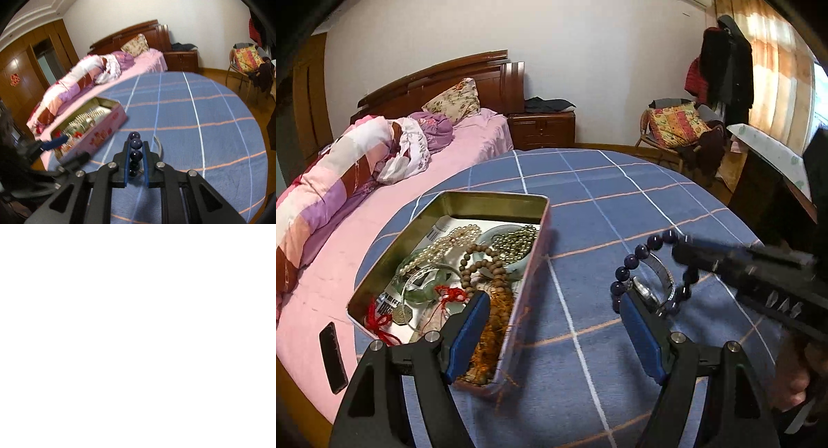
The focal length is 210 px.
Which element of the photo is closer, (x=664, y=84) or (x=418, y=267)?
(x=418, y=267)

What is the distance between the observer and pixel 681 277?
0.202 m

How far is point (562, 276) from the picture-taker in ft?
0.692

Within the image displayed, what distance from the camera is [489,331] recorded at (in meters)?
0.135

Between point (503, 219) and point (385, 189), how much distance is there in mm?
778

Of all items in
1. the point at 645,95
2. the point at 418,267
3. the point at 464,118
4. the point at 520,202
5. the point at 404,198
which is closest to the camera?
the point at 418,267

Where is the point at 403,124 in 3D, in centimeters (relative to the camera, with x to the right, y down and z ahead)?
(-79.5, -60.4, 79.1)

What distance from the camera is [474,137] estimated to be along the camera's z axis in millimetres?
1095

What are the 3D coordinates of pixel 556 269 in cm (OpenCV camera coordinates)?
(0.2, 3.2, 21.7)

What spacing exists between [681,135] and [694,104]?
37.2cm

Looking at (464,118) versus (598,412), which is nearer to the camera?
(598,412)

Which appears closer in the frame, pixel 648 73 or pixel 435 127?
pixel 435 127

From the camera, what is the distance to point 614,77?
1518 mm

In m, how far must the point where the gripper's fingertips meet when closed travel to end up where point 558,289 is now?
0.070

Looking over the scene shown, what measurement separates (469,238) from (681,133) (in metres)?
1.449

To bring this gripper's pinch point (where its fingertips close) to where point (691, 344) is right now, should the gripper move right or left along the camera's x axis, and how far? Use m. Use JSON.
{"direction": "right", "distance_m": 0.054}

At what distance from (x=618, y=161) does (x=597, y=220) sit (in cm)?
20.0

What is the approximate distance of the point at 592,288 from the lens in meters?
0.200

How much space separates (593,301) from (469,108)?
1637mm

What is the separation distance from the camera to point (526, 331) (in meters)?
0.165

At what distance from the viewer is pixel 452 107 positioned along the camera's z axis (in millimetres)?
1247

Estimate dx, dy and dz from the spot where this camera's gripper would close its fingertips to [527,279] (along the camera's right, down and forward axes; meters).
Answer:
(-0.020, -0.005, 0.022)

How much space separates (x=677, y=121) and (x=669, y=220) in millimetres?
1329

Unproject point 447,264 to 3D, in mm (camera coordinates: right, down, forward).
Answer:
(-111, 27, 202)

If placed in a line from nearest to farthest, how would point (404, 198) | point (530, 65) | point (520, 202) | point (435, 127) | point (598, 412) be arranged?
point (598, 412)
point (520, 202)
point (404, 198)
point (435, 127)
point (530, 65)

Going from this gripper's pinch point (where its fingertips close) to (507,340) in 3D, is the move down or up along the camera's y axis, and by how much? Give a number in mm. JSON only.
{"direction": "down", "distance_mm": 26}

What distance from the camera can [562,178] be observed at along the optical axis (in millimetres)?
348
